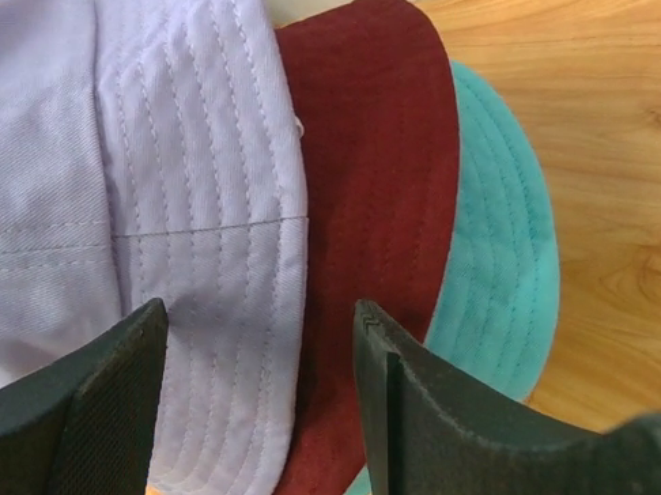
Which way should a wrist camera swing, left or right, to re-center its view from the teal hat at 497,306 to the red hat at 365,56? left
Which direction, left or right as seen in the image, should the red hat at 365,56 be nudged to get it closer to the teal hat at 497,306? right
